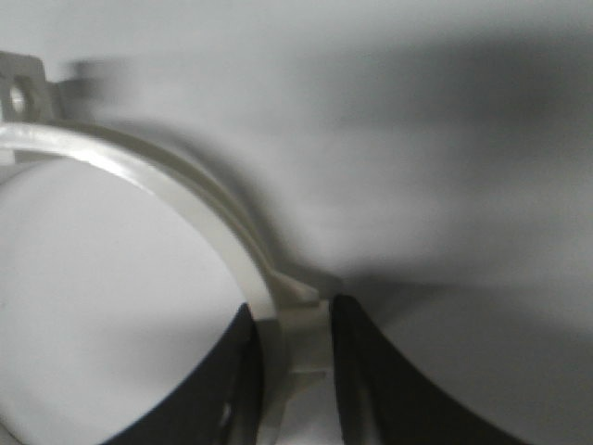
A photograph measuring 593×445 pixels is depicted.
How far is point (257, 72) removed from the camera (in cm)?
11.4

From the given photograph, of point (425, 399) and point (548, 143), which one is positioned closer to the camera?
point (425, 399)

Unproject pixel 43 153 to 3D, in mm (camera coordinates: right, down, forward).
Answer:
(-60, -14, 111)

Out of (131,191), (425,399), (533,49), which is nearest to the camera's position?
(425,399)

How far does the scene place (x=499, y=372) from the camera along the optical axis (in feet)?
0.389

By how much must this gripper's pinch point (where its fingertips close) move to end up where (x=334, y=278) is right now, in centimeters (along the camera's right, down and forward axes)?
(0.8, -1.4, 0.5)

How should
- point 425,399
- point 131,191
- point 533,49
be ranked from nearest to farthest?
point 425,399 < point 533,49 < point 131,191

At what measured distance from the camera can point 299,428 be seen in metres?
0.132

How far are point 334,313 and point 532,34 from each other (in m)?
0.077

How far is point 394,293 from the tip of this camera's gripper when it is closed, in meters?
0.026

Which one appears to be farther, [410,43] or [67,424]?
[67,424]

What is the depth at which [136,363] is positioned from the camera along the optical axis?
0.137 metres

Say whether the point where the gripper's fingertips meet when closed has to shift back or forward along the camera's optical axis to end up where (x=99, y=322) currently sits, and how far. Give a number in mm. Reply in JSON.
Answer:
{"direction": "forward", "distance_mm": 20}

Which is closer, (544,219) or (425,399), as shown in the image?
(425,399)

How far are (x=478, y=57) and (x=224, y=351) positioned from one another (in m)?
0.086

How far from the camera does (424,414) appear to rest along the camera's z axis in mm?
66

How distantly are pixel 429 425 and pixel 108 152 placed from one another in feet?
0.267

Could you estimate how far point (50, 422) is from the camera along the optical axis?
0.145 m

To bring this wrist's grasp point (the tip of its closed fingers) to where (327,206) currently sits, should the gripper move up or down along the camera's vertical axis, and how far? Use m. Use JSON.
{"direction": "up", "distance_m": 0.033}

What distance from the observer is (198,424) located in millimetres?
66

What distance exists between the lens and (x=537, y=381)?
0.118 metres

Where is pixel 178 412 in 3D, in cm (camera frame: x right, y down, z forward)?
(-1.7, 3.0, 6.9)

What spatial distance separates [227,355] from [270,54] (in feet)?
0.235

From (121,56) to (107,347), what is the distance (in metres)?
0.083

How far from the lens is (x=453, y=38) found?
0.349ft

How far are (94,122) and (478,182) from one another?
0.100 metres

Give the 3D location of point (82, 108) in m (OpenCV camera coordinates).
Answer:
(-0.056, -0.027, 0.123)
